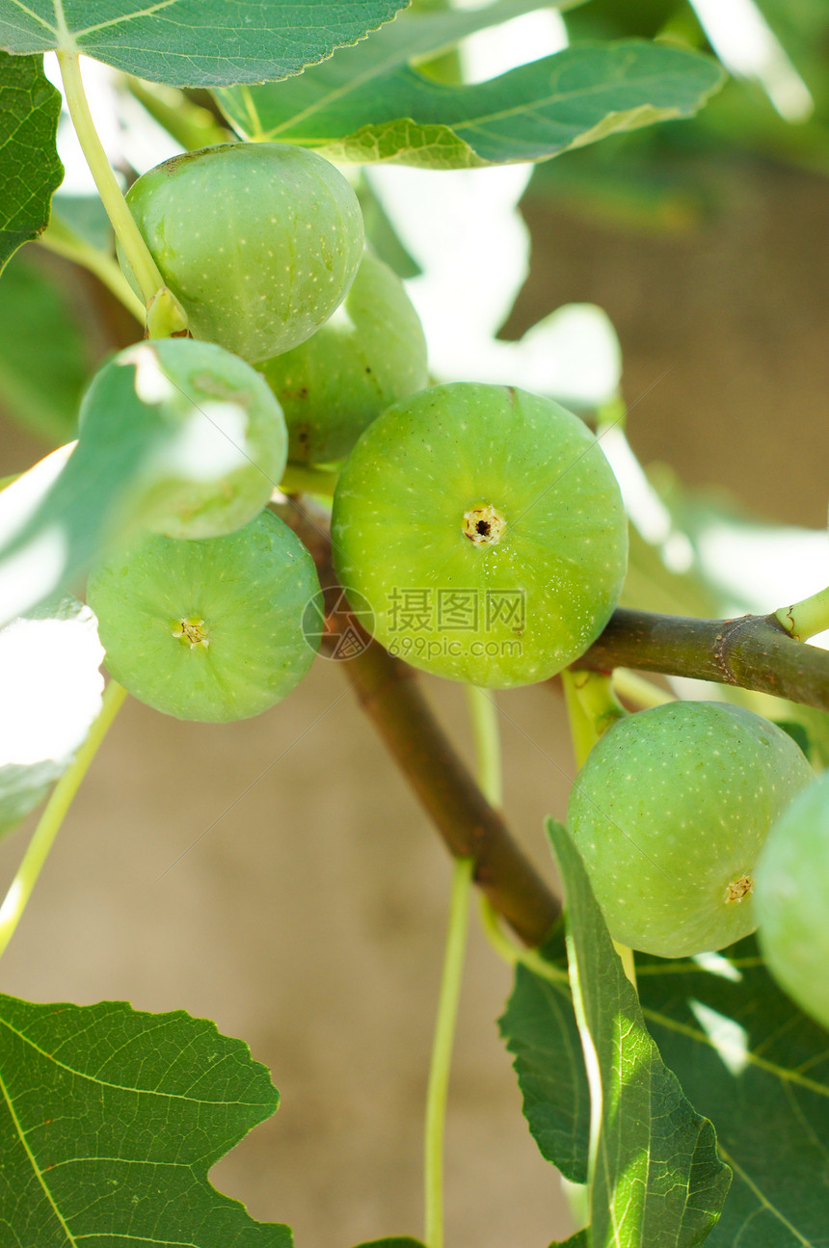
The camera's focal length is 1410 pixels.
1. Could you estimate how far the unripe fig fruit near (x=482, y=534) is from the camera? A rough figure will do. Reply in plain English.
In this image, the depth of the unripe fig fruit near (x=482, y=534) is roughly 177 mm.
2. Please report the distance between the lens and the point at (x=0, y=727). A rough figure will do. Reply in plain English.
The point at (x=0, y=727) is at a depth of 182 mm.
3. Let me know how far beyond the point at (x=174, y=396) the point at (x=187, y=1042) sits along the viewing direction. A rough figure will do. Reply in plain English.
The depth of the point at (x=187, y=1042) exceeds that of the point at (x=174, y=396) by 48 mm.
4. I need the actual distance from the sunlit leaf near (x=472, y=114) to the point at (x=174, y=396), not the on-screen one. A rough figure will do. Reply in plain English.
The 3D distance between the sunlit leaf near (x=472, y=114) and the point at (x=174, y=396) comes to 113 mm.
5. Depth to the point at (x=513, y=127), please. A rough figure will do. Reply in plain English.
The depth of the point at (x=513, y=127) is 223 mm.
